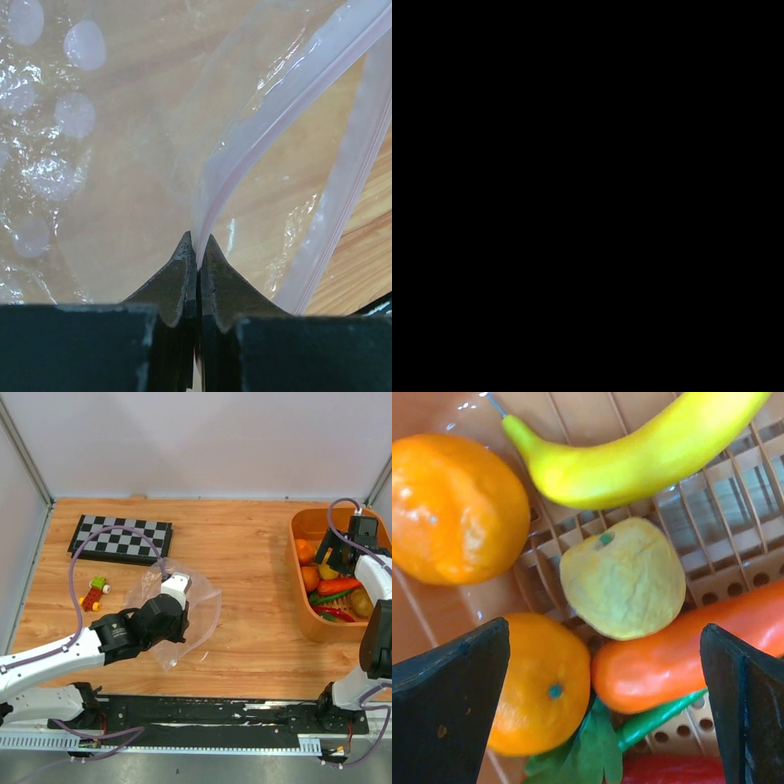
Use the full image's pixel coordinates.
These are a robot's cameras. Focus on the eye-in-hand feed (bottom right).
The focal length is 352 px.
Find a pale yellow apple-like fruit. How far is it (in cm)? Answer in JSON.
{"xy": [622, 588], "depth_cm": 15.9}
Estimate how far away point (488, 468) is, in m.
0.17
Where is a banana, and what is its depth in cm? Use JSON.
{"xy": [643, 449], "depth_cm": 16.4}
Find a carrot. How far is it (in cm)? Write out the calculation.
Location: (765, 621)
Edges: (758, 588), (783, 655)
Apparent size = √((783 - 758)² + (655 - 588)²) = 72 px
True size ≈ 3.4 cm
Depth = focal length · true size / apparent size = 352 · 3.4 / 72 = 16.6 cm
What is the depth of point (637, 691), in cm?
18.5
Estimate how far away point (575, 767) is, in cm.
21.3
